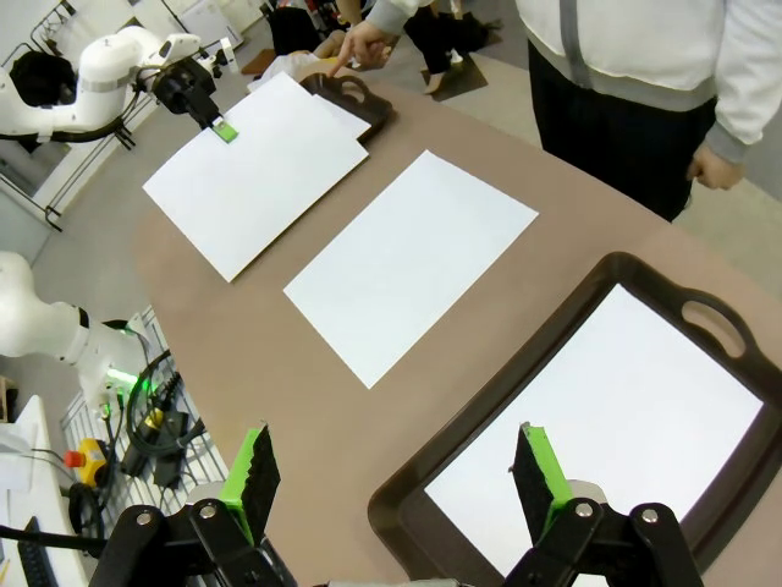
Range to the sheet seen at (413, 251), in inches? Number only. 22.1
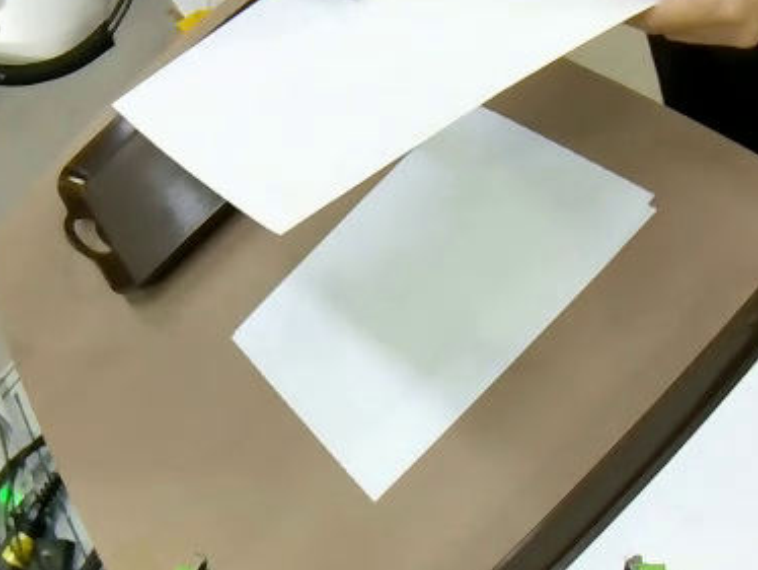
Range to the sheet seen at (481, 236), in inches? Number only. 22.2
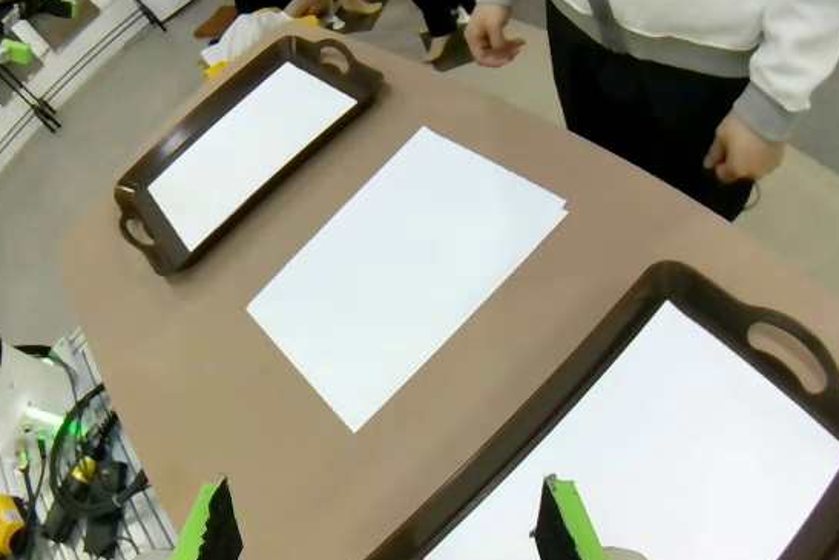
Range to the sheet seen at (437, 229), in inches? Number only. 22.2
